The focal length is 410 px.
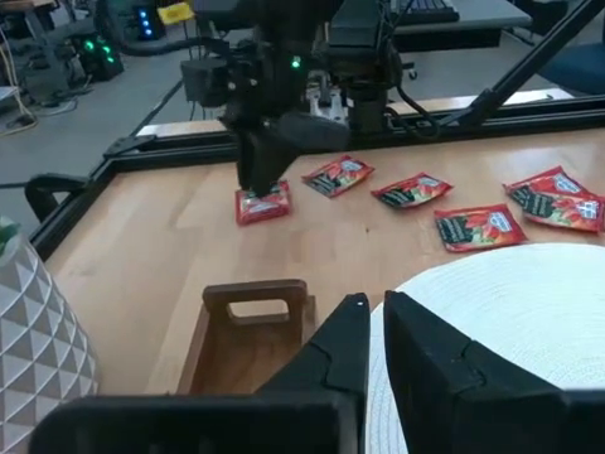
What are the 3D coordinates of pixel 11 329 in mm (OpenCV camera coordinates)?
(-151, 54, 222)

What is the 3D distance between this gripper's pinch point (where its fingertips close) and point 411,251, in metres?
0.28

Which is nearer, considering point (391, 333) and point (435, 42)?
point (391, 333)

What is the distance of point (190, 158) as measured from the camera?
0.58m

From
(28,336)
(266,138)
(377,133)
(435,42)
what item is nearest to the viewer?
(28,336)

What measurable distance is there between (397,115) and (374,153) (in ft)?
0.23

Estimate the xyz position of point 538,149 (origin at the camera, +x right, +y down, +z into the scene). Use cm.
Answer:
(30.8, -10.1, 50.9)

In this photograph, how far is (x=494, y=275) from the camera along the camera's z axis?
333 millimetres

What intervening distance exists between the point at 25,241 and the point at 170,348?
0.417 ft

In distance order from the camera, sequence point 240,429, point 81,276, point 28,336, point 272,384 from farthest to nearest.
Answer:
point 81,276, point 28,336, point 272,384, point 240,429

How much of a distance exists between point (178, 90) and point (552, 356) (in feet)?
13.07

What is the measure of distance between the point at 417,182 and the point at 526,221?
0.12 metres

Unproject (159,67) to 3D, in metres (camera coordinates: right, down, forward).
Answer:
(-1.592, -1.786, 4.696)

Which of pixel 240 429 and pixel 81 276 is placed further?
pixel 81 276

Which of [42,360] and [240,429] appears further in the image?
[42,360]

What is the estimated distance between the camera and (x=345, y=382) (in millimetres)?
60

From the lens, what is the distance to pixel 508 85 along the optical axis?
1.688ft

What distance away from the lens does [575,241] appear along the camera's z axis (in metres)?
0.36

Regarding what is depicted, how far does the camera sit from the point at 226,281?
0.38 meters

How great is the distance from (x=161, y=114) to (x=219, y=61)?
335.2 cm

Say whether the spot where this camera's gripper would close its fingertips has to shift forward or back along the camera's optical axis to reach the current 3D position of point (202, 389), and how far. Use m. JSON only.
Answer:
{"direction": "forward", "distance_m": 0.165}

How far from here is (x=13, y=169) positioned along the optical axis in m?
2.82

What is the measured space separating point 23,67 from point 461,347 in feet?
15.29

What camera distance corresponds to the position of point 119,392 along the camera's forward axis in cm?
29.3

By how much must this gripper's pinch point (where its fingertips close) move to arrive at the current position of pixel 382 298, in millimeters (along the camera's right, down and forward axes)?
(48, 39, 226)

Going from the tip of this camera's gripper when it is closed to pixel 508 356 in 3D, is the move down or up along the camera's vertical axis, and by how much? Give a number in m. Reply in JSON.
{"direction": "down", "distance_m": 0.069}

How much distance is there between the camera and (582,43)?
185.5 centimetres
